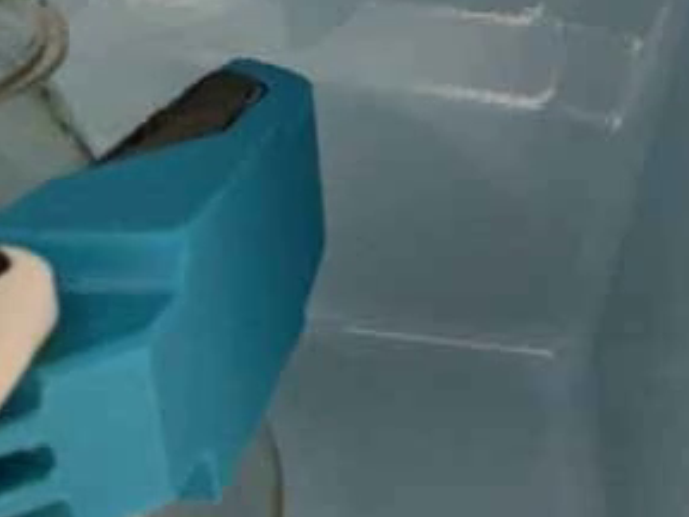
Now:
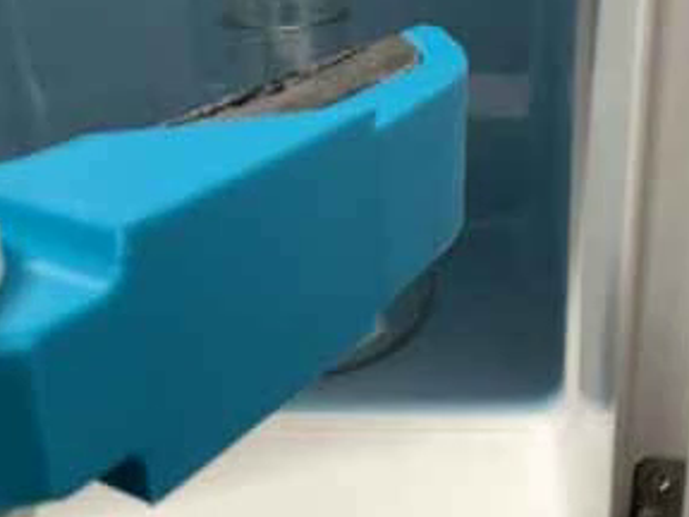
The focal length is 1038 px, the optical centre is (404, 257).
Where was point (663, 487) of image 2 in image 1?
out of view
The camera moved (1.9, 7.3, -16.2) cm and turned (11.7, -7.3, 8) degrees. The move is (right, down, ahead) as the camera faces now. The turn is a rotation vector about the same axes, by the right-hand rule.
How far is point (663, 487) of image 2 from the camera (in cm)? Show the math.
Same point in image 1: out of view, so can't triangulate
Estimated depth ≈ 21.1 cm
